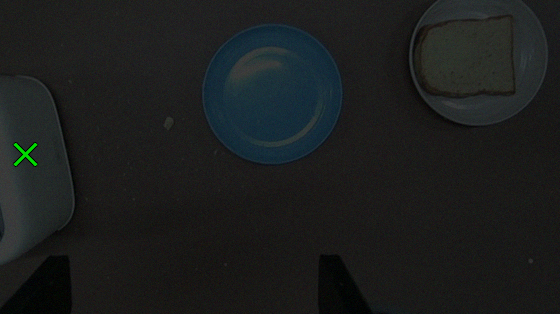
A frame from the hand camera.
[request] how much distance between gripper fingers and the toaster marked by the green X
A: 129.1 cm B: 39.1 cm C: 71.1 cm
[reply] B
